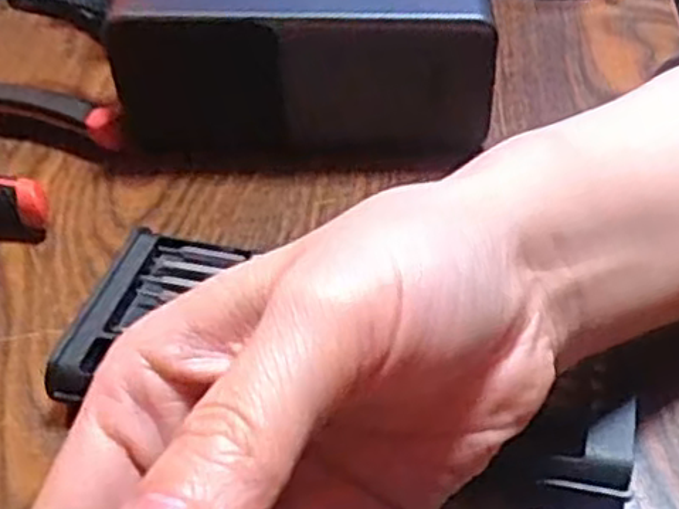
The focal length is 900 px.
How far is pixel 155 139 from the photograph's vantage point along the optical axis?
336 millimetres

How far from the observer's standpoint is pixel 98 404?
0.541ft

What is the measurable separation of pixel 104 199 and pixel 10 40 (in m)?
0.112

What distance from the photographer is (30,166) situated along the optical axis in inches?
13.55

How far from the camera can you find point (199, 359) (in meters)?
0.164

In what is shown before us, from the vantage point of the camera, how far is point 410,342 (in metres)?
0.150

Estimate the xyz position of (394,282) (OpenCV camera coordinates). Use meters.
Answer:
(0.010, 0.005, 0.149)

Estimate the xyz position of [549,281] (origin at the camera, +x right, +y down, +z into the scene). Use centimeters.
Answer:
(4.5, 0.6, 18.7)

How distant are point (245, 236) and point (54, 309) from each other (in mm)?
64

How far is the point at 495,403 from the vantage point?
174 mm

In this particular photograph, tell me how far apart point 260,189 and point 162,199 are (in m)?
0.033

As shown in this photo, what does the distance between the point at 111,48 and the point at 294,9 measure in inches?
2.41

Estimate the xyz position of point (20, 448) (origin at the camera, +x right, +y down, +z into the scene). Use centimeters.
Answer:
(-8.3, 5.2, 24.7)

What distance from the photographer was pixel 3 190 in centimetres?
30.5

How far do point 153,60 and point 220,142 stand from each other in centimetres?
3.6

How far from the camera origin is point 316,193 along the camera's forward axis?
32.3 cm

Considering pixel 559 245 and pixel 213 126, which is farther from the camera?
pixel 213 126

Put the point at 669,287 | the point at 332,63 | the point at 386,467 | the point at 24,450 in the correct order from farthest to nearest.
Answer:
the point at 332,63 → the point at 24,450 → the point at 669,287 → the point at 386,467

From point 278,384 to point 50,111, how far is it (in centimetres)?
23.4

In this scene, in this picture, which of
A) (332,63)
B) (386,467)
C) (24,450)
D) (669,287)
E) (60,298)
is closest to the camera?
(386,467)

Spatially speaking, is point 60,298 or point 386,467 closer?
point 386,467

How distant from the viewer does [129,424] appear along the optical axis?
16.3 centimetres
